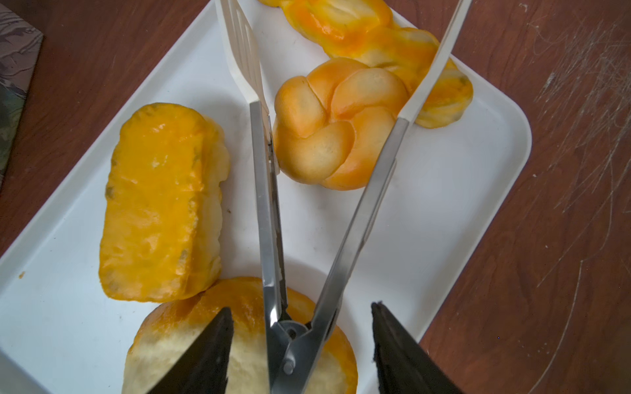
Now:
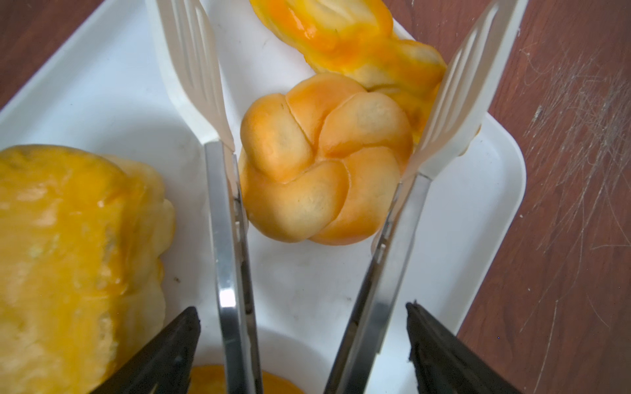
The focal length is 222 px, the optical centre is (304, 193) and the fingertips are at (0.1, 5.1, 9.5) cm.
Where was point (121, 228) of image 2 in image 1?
[202, 149]
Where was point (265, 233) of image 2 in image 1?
[291, 176]
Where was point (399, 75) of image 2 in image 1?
[396, 54]
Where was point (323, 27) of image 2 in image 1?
[335, 23]
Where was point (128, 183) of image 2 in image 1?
[206, 125]
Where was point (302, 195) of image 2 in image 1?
[317, 142]
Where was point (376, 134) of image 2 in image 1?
[373, 96]
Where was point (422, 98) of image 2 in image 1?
[417, 71]
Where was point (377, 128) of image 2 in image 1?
[374, 92]
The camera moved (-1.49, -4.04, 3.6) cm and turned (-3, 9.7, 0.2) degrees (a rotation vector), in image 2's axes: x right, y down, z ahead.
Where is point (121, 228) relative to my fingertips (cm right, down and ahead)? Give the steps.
In image 1: (202, 149)
Lens distortion: small
Corrected for the turn = (202, 149) rotated by (3, -9.7, -0.2) degrees = (150, 132)
Shift in y = 132 - 228 = -96 px
Pixels from centre = 132 - 193 = -61 px
Depth = (focal length · move down - pixels from centre · move ahead) / shift = (222 · (-4.04) - (-61) · 3.6) / (-96) = (-896.88 - (-219.6)) / (-96) = -677.28 / (-96) = 7.1 cm
Right of the camera = (x - centre x) · depth / focal length = (121 - 304) · 7.1 / 222 = -5.9 cm
Down from the camera = (y - centre y) · depth / focal length = (228 - 193) · 7.1 / 222 = 1.1 cm
From the fingertips = (right, down, depth) - fingertips = (-5.9, 1.1, 7.1) - (0.1, 5.1, 9.5) = (-6.0, -4.0, -2.4) cm
Between the fingers? no
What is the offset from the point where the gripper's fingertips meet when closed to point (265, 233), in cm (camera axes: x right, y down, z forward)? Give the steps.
In image 1: (291, 176)
Lens distortion: small
Corrected for the turn = (291, 176) rotated by (3, -9.7, -0.2) degrees = (252, 164)
Shift in y = 164 - 233 = -69 px
Pixels from centre = 164 - 193 = -29 px
Depth = (focal length · move down - pixels from centre · move ahead) / shift = (222 · (-4.04) - (-29) · 3.6) / (-69) = (-896.88 - (-104.4)) / (-69) = -792.48 / (-69) = 11.5 cm
Right of the camera ≈ -2.0 cm
Down from the camera ≈ 1.9 cm
From the fingertips = (right, down, depth) - fingertips = (-2.0, 1.9, 11.5) - (0.1, 5.1, 9.5) = (-2.1, -3.2, 2.0) cm
Between the fingers? no
